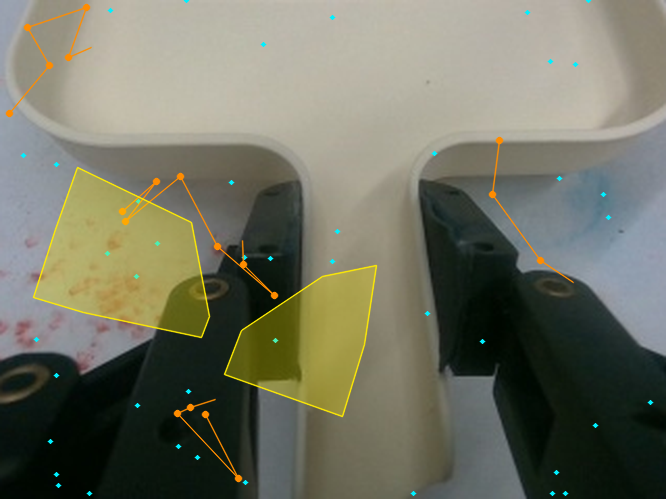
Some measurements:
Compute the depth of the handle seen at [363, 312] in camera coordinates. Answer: 11 cm
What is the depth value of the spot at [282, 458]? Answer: 12 cm
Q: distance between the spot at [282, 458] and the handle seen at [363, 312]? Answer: 5 cm
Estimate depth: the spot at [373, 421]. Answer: 9 cm
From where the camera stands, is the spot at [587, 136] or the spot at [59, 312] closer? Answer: the spot at [587, 136]
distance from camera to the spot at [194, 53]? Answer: 13 cm
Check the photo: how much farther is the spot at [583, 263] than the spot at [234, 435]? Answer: 9 cm
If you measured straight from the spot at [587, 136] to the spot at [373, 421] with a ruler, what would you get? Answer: 8 cm
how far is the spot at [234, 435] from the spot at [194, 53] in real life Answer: 12 cm
